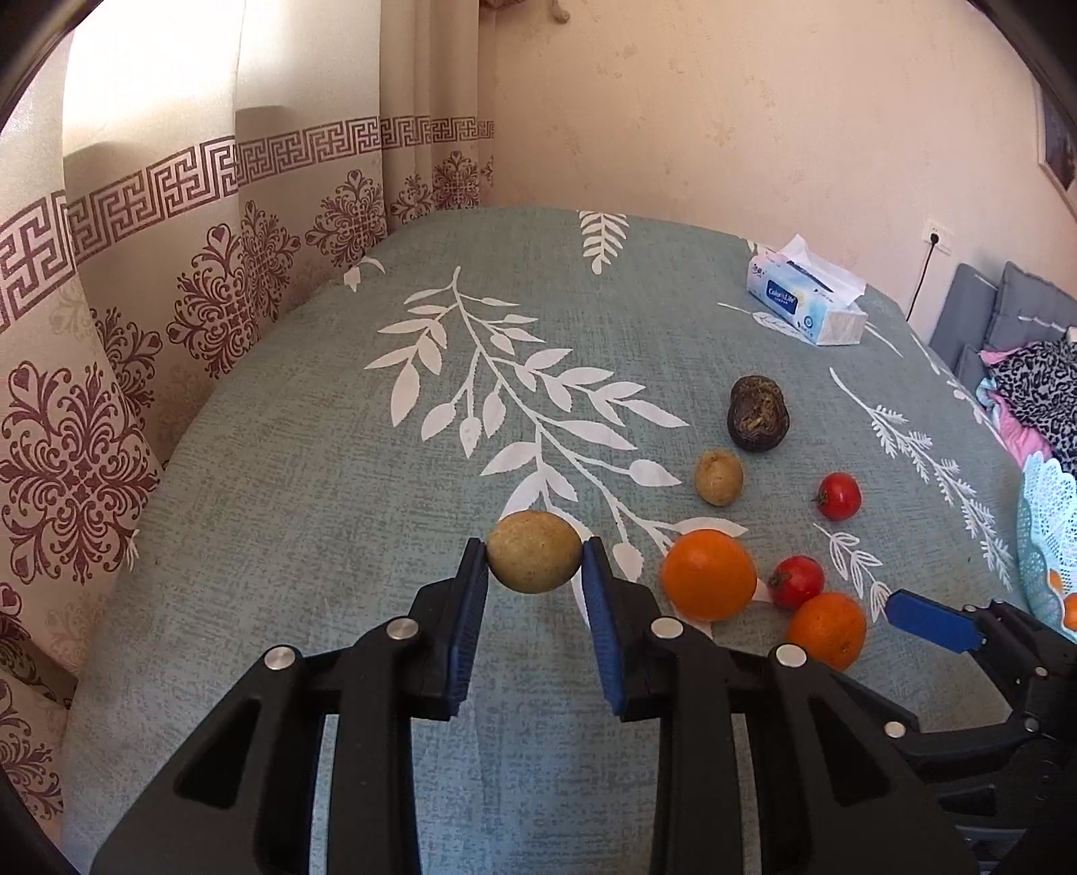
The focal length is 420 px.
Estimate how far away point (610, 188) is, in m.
0.970
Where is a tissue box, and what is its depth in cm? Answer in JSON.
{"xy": [802, 299], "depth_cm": 33.7}
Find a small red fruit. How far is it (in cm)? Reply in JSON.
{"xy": [798, 578], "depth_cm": 15.1}
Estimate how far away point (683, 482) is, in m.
0.216
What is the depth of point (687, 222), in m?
1.004
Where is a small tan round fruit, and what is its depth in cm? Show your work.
Location: (532, 551)
Endpoints: (487, 552), (581, 552)
Apparent size = 581 - 487 = 94 px
Physical size ~ 2.7 cm
Distance = focal length * physical size / apparent size = 420 * 2.7 / 94 = 12.1 cm
